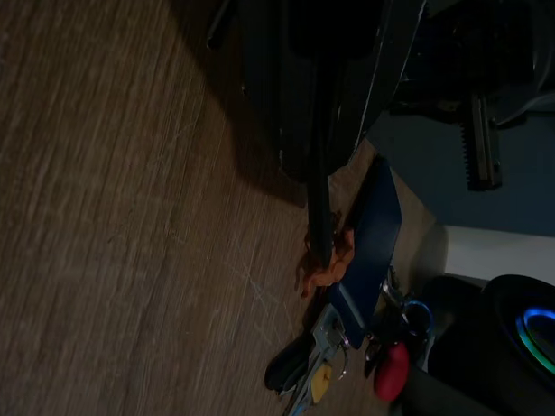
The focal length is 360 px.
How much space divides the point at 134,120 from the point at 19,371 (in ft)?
0.200

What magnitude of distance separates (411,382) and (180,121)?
305 millimetres

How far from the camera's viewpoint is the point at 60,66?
75 mm

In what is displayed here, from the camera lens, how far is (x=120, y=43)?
0.085 metres

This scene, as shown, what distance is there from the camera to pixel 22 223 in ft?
0.235

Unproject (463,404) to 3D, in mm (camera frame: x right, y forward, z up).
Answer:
(149, 280, -158)

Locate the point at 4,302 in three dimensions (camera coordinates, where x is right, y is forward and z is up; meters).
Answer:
(-0.054, 0.070, -0.019)

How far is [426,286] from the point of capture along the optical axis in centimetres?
38.8

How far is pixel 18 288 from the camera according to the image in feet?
0.236

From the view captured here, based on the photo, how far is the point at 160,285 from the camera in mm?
100

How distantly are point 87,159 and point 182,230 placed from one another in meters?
0.034

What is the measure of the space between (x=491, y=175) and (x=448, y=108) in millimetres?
38

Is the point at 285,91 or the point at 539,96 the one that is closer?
the point at 285,91

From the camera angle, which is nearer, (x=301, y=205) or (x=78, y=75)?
(x=78, y=75)

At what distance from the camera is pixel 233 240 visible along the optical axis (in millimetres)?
124

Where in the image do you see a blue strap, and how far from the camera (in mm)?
(374, 231), 219 mm

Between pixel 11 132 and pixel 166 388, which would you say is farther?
pixel 166 388

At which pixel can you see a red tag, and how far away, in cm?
[392,370], 27.2 cm

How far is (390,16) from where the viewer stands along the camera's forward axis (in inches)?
2.33
